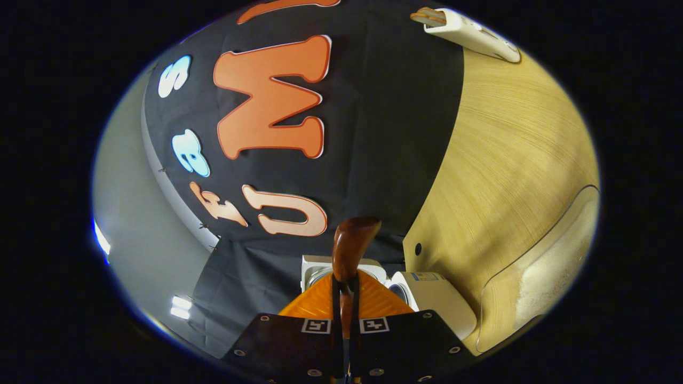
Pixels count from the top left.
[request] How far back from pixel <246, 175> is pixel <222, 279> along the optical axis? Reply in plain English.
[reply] The distance from the camera to pixel <222, 279> exceeds that to pixel <246, 175> by 25.9cm.
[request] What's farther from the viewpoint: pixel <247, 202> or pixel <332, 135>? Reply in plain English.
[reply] Out of pixel <247, 202> and pixel <332, 135>, the one further from the camera is pixel <247, 202>.
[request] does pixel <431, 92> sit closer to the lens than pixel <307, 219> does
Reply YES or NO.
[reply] YES
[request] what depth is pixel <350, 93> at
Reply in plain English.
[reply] Pixel <350, 93> is at a depth of 32.8cm.
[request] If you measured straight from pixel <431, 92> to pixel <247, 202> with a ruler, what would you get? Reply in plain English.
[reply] Straight-line distance, pixel <431, 92> to pixel <247, 202>: 73.0cm.
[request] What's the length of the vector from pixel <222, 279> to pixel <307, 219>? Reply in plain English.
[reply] Taking depth into account, pixel <222, 279> and pixel <307, 219> are 81.3cm apart.
